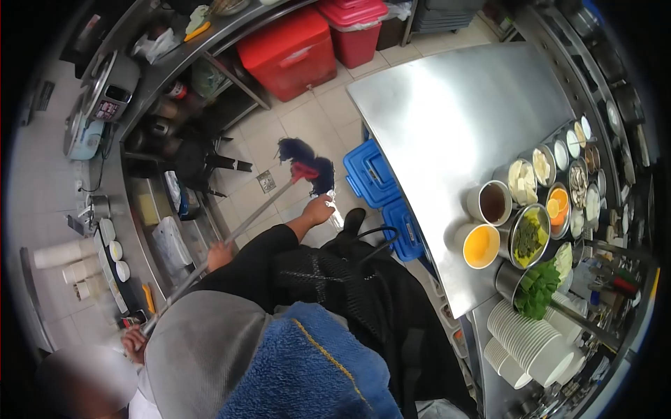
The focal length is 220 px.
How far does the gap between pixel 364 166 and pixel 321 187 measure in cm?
57.5

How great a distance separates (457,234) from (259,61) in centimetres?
111.9

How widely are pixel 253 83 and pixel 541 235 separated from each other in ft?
5.87

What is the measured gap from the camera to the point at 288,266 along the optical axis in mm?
256

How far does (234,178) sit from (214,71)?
0.85 metres

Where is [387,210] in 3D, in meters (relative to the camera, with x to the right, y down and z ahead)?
(0.229, -0.008, 0.961)

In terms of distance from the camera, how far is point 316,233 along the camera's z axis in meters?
1.10

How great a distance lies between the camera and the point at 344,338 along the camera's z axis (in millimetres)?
111

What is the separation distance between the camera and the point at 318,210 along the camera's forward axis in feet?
1.93

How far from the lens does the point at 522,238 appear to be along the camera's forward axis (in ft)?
1.26

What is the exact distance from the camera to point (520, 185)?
0.39 m

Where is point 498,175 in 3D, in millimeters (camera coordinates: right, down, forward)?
(450, -104, 473)

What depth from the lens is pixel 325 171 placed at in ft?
4.55

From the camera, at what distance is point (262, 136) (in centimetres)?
144.9

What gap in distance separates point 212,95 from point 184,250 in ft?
2.85

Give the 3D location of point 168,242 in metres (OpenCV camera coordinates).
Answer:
(-0.897, 0.162, 0.885)

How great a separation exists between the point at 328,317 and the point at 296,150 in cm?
139.8

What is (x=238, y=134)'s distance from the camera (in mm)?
1460
